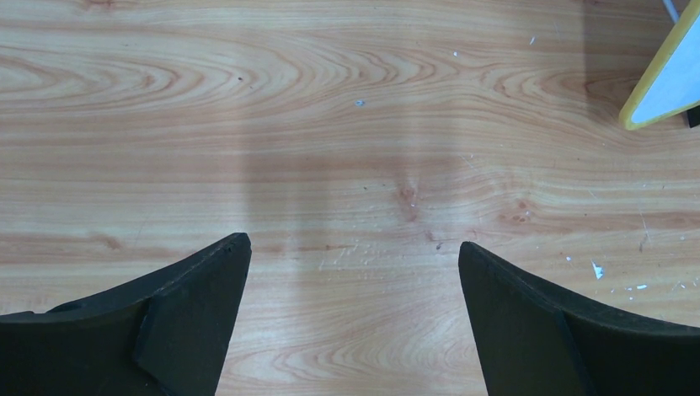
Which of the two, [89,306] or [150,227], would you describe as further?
[150,227]

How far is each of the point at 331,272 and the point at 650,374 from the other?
22.4 cm

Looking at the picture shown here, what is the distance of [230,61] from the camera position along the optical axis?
10.16 inches

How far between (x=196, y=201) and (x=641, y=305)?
359 mm

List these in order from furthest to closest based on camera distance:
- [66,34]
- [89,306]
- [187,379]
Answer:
[66,34], [187,379], [89,306]

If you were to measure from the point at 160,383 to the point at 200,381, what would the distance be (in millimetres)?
23

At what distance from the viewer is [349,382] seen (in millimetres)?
267

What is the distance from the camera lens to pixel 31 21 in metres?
0.24

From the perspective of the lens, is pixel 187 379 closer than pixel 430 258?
Yes

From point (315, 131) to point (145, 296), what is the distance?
19.7 cm

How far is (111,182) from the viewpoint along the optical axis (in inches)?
9.87

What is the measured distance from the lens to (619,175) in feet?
0.95

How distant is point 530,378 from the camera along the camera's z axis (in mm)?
85

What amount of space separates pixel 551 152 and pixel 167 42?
0.972 ft

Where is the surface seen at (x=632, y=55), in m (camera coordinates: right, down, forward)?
(0.230, -0.116, 0.290)

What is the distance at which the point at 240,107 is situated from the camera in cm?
25.9

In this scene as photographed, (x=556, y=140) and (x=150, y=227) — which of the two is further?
(x=556, y=140)

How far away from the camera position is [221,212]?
25.8 cm

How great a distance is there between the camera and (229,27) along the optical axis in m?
0.26

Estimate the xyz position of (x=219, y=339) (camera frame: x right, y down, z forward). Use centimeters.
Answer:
(-4.2, 4.6, 11.7)

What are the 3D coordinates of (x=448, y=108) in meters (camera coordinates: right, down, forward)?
(0.075, -0.068, 0.274)

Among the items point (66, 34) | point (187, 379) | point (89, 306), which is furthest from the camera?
point (66, 34)

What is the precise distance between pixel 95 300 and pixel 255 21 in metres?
0.23
